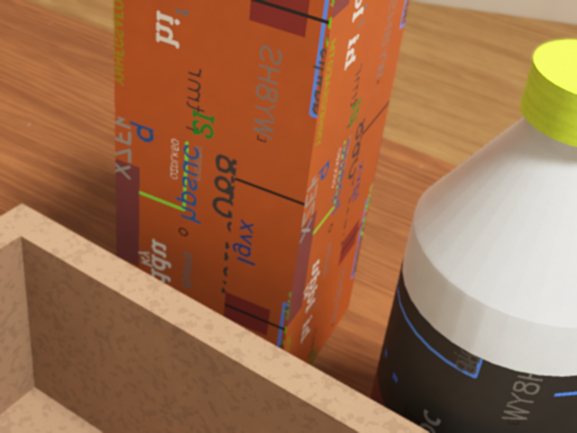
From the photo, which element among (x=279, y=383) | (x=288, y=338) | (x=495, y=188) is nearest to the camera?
(x=495, y=188)

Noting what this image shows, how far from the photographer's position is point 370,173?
34.7 cm

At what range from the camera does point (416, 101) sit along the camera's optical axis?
6.902 ft

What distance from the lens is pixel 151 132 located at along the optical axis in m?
0.29

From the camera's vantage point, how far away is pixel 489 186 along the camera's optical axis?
232mm

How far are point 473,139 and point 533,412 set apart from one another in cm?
180.2

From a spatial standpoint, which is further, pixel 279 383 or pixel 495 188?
pixel 279 383

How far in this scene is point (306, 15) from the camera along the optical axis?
24.6cm

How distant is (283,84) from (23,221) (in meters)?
0.10

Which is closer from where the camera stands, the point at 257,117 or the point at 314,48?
the point at 314,48

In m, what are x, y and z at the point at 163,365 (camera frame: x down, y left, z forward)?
(0.046, 0.039, 0.287)

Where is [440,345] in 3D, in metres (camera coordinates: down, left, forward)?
(0.034, -0.040, 0.245)

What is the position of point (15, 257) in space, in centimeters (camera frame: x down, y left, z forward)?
(1.3, 8.8, 30.0)

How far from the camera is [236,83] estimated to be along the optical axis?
26.8 centimetres

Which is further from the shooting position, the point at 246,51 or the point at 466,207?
the point at 246,51

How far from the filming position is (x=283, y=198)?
0.28m

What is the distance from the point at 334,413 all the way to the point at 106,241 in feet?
0.63

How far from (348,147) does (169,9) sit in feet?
0.25

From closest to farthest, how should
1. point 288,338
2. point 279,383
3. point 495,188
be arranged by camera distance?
point 495,188, point 279,383, point 288,338

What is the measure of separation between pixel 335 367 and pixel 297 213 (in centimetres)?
10.7

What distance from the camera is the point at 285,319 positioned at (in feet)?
1.02

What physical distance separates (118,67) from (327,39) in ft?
0.24

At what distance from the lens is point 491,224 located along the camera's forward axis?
0.23 metres
